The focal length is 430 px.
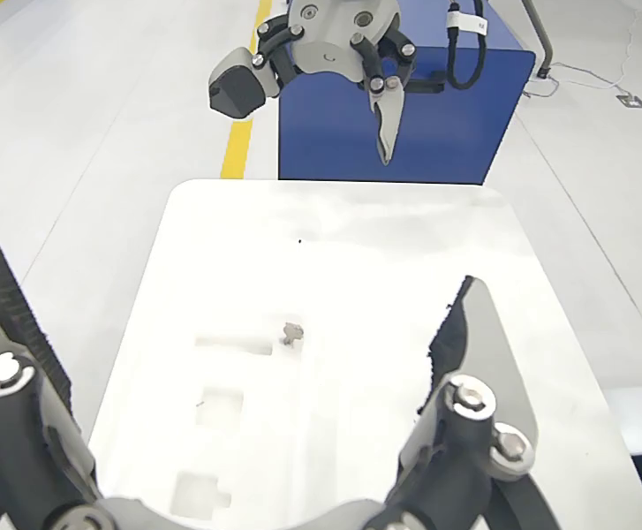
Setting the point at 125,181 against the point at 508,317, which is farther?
the point at 125,181

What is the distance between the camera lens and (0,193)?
1585mm

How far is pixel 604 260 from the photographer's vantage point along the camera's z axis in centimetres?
163.9

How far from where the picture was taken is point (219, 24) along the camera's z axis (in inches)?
111.37

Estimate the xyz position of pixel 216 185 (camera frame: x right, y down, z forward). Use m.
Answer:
(-0.193, -0.150, 0.772)

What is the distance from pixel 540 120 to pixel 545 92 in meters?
0.316

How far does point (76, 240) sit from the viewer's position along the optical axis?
4.755 feet

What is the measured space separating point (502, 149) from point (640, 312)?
2.966 ft

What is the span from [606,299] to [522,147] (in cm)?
85.9

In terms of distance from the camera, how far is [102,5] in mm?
3050

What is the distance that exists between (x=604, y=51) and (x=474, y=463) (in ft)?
11.752

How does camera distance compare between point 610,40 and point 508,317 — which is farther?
point 610,40

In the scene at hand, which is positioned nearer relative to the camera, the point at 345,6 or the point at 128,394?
the point at 345,6

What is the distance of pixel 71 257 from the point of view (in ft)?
4.573

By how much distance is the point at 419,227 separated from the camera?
0.729m

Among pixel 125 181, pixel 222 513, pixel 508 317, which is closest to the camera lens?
pixel 222 513

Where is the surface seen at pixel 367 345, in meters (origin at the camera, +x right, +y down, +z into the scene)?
(0.059, 0.104, 0.565)

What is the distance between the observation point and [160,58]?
2.454m

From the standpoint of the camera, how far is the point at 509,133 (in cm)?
215.5

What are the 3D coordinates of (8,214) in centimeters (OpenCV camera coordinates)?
(-125.9, -20.6, 150.8)

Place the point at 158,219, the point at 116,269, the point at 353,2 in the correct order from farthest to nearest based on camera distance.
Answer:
the point at 158,219 > the point at 116,269 > the point at 353,2

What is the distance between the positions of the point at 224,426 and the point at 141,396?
10.4 cm

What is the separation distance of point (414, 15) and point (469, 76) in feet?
0.642
